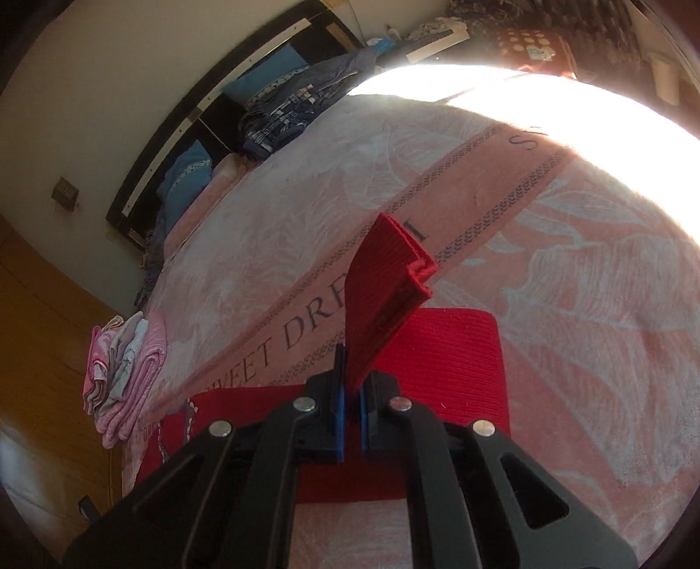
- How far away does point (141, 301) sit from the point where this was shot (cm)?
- Roughly 145.7 cm.
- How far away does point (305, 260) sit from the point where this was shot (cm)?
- Roughly 37.6 cm.
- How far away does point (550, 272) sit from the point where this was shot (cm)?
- Roughly 16.8 cm.
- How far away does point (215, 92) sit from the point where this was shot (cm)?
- Roughly 105.3 cm.
